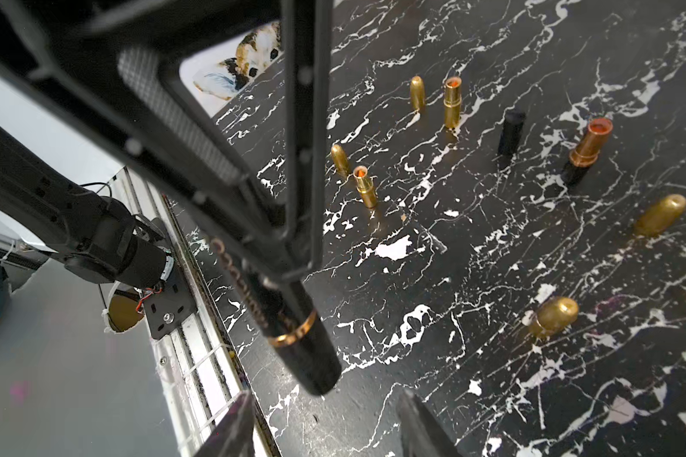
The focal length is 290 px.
Q: remaining fingertip advance to the black cap at 512,132? Reply in plain English.
A: The axial distance from the jaws to the black cap at 512,132 is 26.5 centimetres.
Q: How much more must the gripper move forward for its fingers to be level with the open black-and-copper lipstick at 588,153? Reply in plain English.
A: For the fingertips to be even with the open black-and-copper lipstick at 588,153, the arm must advance 20.7 centimetres.
Q: In the camera's picture, would you move the gripper up or down to point at the black cap at 512,132? Reply in plain English.
A: As shown by the wrist cam, the gripper reaches the black cap at 512,132 in aim by moving up.
Q: How far do I shift left or right to line up with the open black-and-copper lipstick at 588,153? Reply in plain English.
A: The side-to-side move that centers the gripper on the open black-and-copper lipstick at 588,153 is 23.4 centimetres right.
Q: For alignment with the black cap at 512,132, would you move the gripper left or right? Reply in plain English.
A: Horizontally, the black cap at 512,132 is offset from the gripper to the right.
